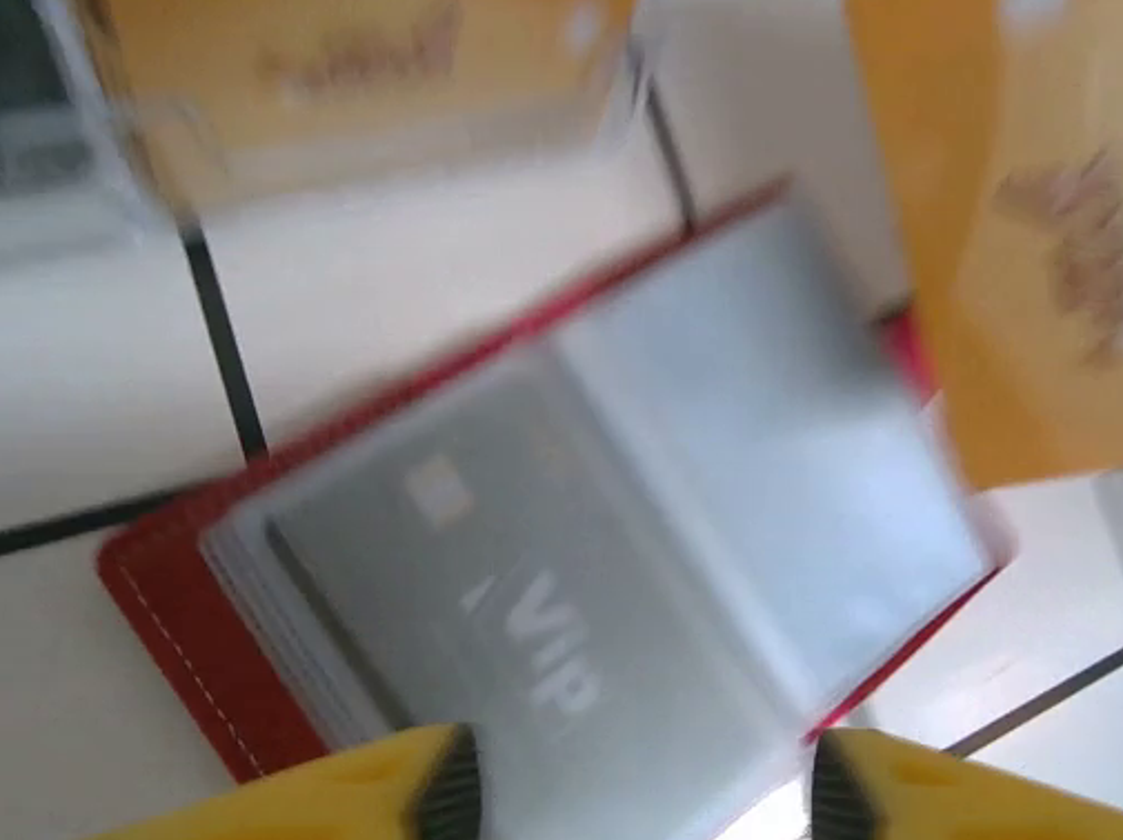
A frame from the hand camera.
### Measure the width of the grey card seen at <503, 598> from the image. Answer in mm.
55mm

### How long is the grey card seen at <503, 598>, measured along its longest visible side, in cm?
8.6cm

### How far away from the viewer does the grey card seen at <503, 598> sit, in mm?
153mm

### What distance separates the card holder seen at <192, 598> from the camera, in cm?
13.6cm

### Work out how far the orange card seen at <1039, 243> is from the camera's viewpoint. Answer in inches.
5.5in

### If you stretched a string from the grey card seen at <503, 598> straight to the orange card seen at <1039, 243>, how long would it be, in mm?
106mm

